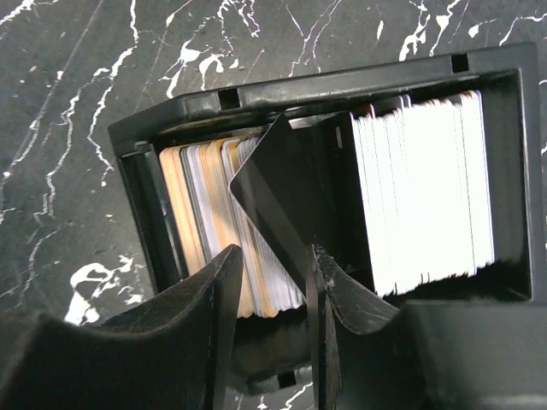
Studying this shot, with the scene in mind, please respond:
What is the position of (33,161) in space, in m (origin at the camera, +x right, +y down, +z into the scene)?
(-0.126, -0.023, 0.200)

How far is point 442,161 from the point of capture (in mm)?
166

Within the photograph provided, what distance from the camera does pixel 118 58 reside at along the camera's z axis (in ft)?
0.646

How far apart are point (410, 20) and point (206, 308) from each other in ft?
0.662

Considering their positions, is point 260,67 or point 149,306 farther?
point 260,67

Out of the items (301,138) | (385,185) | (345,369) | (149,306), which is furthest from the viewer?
(301,138)

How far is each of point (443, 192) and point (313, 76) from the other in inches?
3.31

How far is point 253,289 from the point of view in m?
0.178

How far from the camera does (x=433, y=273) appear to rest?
0.574ft

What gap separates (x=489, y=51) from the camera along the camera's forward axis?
0.453ft

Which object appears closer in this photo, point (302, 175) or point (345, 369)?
point (345, 369)

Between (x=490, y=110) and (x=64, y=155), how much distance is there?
8.37 inches

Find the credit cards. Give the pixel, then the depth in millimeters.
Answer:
[425, 187], 167 millimeters

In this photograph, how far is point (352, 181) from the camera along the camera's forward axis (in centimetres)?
17.2

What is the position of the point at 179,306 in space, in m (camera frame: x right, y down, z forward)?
(-0.021, 0.023, 0.085)

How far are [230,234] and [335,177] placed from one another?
2.45 inches

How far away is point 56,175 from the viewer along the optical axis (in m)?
0.203

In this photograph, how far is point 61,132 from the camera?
200 mm
